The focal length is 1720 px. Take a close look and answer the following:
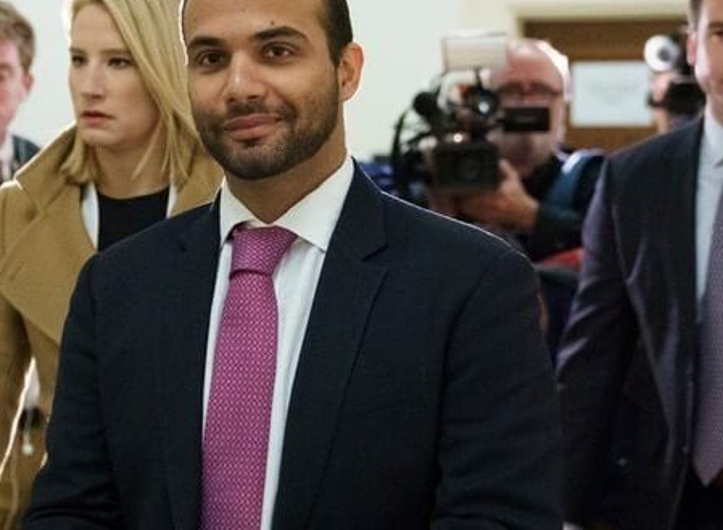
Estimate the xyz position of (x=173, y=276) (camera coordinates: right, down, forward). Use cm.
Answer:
(-20, 1, 182)

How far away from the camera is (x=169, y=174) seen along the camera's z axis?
247cm

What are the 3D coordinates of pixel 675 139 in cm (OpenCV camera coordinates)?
(53, -21, 295)

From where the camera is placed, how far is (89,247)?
240 cm

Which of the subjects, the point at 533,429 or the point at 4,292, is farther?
the point at 4,292

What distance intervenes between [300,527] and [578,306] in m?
1.39

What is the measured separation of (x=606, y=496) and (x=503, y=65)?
3.03 ft

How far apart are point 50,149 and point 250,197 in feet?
2.52

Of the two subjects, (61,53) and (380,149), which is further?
(380,149)

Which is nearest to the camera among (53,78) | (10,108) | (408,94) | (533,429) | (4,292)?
(533,429)

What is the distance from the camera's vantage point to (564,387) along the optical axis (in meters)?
2.96

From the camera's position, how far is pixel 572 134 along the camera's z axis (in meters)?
7.41

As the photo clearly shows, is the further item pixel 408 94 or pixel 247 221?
pixel 408 94

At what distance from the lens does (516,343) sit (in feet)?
5.63

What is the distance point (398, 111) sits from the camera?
7.01 meters

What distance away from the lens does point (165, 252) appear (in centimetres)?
185

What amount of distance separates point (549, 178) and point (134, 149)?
133 centimetres

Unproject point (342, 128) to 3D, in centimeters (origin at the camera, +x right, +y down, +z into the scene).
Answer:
(-2, -15, 187)

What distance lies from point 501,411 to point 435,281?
0.15 meters

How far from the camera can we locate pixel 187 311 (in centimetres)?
179

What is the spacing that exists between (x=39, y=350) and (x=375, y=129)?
15.8 feet

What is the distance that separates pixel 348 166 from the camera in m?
1.84

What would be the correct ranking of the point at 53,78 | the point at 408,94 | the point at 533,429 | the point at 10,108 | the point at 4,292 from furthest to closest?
1. the point at 408,94
2. the point at 53,78
3. the point at 10,108
4. the point at 4,292
5. the point at 533,429
